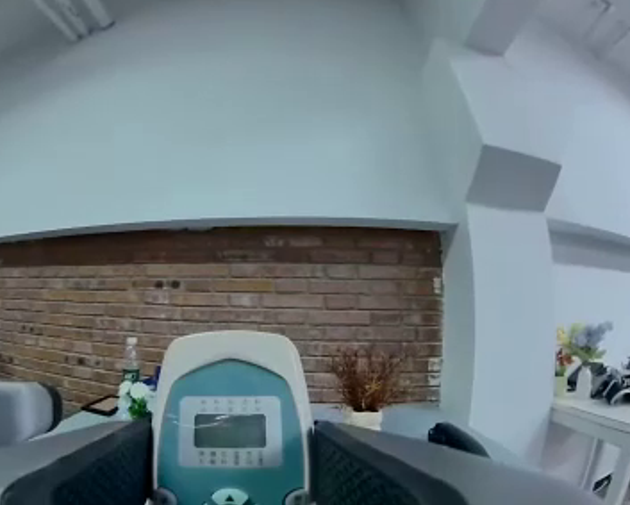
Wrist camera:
farther from camera: the surface at column 432, row 316 than the surface at column 124, row 388? yes
How far back from the lens is the surface at column 345, row 468 in m? 0.066
What is the direct line distance between the white remote control at column 231, row 479 and the surface at column 418, row 331 in m? 1.101
